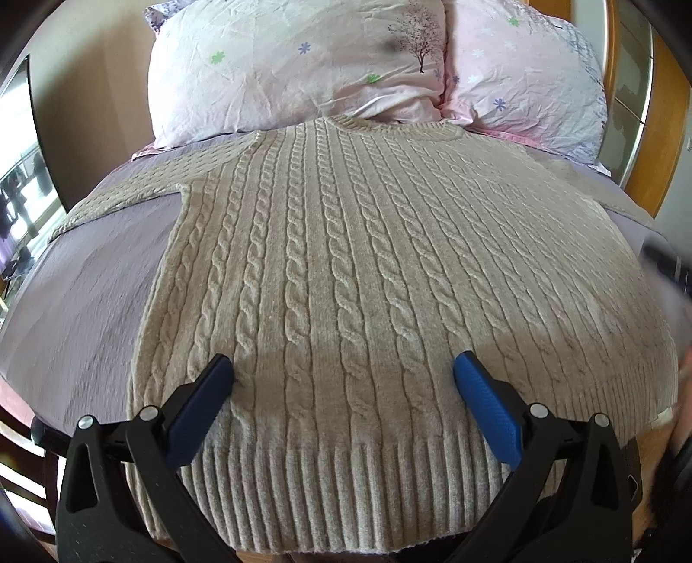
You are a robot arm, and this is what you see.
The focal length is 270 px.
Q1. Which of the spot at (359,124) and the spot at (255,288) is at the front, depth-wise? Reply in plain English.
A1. The spot at (255,288) is the nearer one.

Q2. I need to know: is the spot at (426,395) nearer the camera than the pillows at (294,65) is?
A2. Yes

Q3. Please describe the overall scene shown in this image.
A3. The scene shows a bed with a greyish-purple cover, on which a beige cable-knit sweater has been laid out flat with its ribbed hem towards the camera. Pale pillows with small floral and tree prints rest at the far end of the bed. Two black gripper fingers with blue pads extend into view from the lower edge of the image.

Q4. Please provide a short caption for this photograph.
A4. A beige cable-knit sweater lies spread out on a bed in front of a gripper with blue pads.

